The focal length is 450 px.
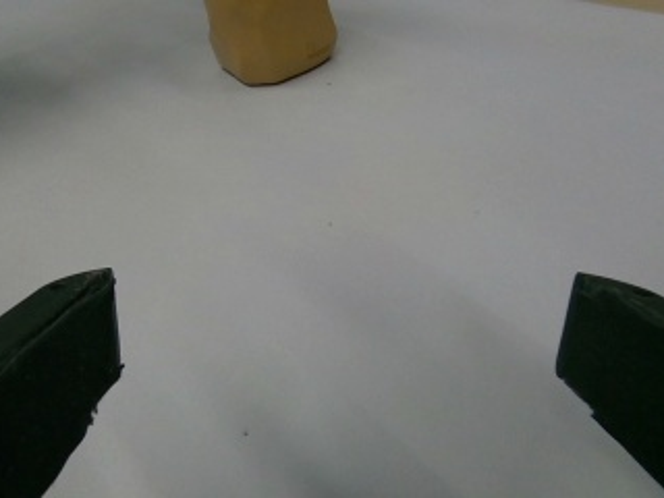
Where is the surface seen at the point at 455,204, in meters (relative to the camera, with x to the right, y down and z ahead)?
(0.054, -0.020, 0.204)

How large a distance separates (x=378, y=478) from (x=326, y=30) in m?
0.266

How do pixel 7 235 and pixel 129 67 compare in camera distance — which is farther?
pixel 129 67

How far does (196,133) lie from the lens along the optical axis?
0.260m

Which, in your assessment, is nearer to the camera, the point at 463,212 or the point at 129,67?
the point at 463,212

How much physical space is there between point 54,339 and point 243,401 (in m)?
0.092

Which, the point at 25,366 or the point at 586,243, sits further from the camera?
the point at 586,243

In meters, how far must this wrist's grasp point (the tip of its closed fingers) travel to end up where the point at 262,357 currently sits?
0.062

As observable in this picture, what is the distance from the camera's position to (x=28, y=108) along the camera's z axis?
30.3 cm

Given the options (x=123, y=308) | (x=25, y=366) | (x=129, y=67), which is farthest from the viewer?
(x=129, y=67)

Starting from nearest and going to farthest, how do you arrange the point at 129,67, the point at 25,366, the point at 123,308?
the point at 25,366 < the point at 123,308 < the point at 129,67

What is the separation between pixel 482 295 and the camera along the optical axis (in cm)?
17.1

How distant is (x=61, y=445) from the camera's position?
68mm

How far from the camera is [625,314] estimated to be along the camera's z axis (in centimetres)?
7.6

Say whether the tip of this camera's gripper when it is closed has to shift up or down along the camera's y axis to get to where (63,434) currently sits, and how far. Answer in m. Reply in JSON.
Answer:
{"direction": "down", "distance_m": 0.023}

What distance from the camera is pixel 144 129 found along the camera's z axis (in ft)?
0.883

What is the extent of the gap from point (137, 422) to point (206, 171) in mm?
135

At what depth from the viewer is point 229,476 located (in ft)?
0.439

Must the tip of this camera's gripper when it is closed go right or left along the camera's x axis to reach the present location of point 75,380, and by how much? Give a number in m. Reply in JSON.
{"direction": "left", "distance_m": 0.042}

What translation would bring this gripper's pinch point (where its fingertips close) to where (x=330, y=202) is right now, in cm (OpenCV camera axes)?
(0.0, -2.8, 9.9)

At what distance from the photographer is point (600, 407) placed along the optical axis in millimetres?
81

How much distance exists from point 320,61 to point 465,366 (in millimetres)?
228

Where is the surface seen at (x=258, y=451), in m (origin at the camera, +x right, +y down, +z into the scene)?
(-0.023, 0.063, 0.138)

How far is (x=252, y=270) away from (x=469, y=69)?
0.192 m

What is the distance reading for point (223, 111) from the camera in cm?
27.5

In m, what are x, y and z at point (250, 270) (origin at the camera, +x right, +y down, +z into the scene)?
(-0.035, 0.009, 0.188)
